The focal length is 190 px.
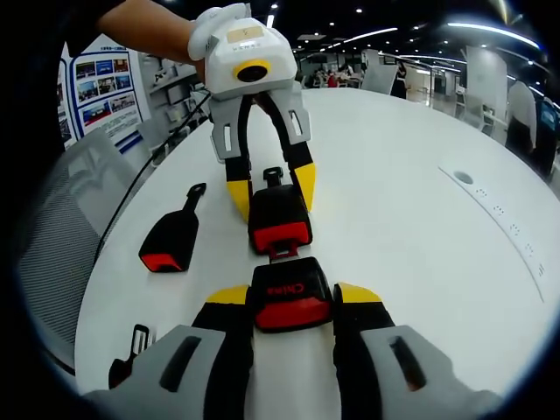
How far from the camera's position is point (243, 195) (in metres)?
0.177

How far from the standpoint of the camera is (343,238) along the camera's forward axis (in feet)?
0.537

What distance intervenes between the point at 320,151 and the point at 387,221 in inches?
7.47

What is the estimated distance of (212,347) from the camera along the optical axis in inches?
1.89

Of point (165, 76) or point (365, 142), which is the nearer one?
point (365, 142)

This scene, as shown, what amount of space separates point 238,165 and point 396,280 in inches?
6.79

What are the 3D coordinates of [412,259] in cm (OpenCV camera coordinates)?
(11.2, 4.6, 13.0)

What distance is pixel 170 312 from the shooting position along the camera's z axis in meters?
0.120

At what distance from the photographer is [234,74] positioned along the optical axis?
10.0cm

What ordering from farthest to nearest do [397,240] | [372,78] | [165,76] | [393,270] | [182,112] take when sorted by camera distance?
[182,112] → [165,76] → [372,78] → [397,240] → [393,270]

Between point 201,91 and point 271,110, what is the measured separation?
118.5 cm

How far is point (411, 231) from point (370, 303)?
0.375ft

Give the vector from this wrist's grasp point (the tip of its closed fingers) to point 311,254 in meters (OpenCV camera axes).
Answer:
(0.019, -0.021, 0.031)

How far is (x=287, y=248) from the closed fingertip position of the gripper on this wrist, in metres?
0.036

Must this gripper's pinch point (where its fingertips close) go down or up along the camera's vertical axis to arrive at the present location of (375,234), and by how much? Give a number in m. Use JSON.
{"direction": "up", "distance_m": 0.035}

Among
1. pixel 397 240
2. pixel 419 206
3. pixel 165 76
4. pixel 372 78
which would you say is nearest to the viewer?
pixel 397 240

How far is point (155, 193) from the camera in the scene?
0.297 metres

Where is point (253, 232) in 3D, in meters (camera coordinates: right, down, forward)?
(-0.026, 0.021, 0.149)

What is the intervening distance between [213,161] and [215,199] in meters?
0.152

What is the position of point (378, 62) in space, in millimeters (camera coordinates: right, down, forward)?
(2970, -4605, 3966)

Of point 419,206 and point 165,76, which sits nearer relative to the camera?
point 419,206

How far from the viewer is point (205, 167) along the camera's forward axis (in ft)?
1.119

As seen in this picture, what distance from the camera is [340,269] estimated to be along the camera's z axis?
0.456 ft

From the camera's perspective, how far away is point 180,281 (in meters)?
0.146

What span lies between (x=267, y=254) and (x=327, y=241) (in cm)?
5.6

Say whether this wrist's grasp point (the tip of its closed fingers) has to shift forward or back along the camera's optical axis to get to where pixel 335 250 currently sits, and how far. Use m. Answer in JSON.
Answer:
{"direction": "forward", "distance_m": 0.029}

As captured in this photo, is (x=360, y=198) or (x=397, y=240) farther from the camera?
(x=360, y=198)
